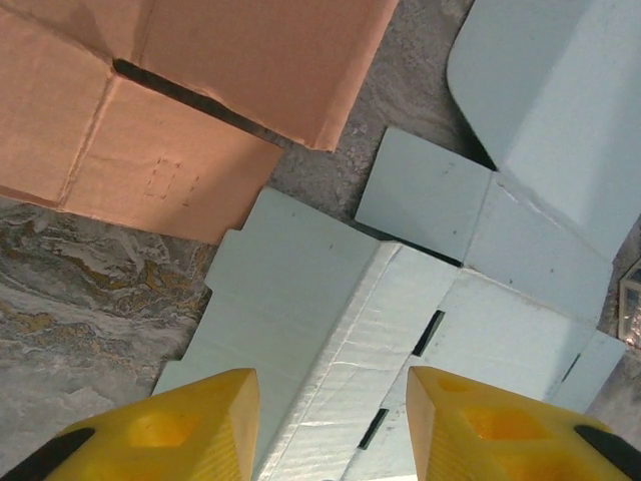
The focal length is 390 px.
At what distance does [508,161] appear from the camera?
14.9cm

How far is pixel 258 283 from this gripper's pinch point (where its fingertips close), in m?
0.041

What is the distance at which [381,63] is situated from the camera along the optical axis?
12.7 cm

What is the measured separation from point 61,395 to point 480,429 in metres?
0.108

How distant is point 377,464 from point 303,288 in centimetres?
9.8

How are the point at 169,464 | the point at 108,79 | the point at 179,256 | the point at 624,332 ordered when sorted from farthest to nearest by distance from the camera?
the point at 624,332, the point at 179,256, the point at 108,79, the point at 169,464

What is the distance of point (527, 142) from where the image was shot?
0.152m

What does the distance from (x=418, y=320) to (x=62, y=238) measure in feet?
0.364

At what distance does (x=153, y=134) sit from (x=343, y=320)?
0.071 metres

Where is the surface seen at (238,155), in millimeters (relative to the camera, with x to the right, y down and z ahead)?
(-23, -22, 103)

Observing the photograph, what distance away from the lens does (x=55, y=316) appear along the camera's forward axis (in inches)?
3.96

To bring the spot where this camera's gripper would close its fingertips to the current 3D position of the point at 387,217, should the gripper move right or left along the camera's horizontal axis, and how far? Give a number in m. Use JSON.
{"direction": "right", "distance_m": 0.021}

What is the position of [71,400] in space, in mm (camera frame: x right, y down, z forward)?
(-72, 45, 110)

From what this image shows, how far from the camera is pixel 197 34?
7.4 centimetres

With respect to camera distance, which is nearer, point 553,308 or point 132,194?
point 132,194

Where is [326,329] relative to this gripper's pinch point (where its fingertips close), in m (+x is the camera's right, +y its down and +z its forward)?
(-0.001, -0.009, 0.025)

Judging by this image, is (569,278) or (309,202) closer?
(309,202)

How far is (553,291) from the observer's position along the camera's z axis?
191mm

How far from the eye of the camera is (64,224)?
0.095 metres

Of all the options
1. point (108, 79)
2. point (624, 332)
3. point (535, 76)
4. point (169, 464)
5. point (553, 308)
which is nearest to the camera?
point (169, 464)

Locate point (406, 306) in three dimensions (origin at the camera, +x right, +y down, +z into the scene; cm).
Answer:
(2.7, 2.2, 13.2)

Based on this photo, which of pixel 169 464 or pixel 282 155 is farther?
pixel 282 155

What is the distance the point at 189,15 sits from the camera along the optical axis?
2.89 inches

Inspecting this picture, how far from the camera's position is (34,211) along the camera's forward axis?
91 millimetres

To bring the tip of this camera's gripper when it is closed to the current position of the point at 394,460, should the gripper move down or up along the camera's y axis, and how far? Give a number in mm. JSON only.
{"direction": "down", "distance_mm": 61}

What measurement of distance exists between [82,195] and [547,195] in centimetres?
17.2

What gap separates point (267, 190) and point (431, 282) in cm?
6.4
